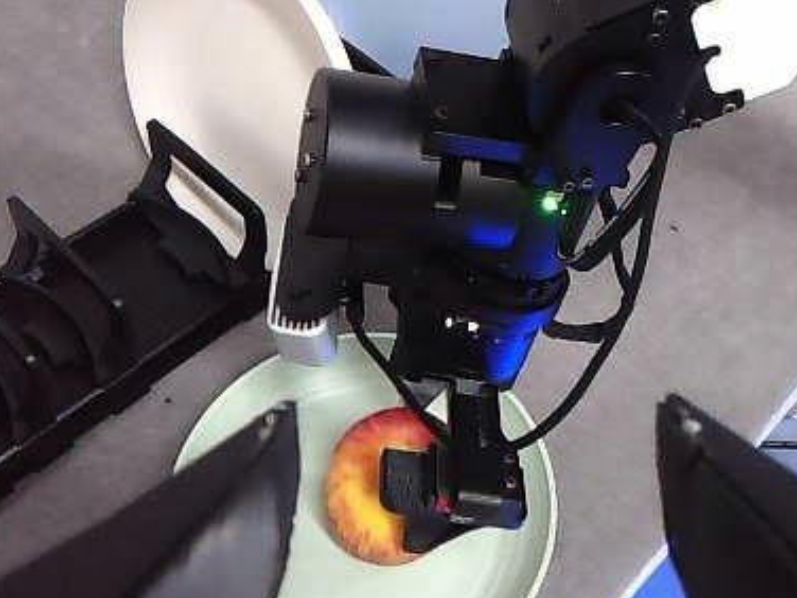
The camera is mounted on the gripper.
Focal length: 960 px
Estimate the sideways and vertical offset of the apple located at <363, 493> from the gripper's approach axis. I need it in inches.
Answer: Move the gripper 2.2 in left and 8.2 in down.
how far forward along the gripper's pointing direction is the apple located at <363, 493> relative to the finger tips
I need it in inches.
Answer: The apple located at <363, 493> is 10.9 in ahead.
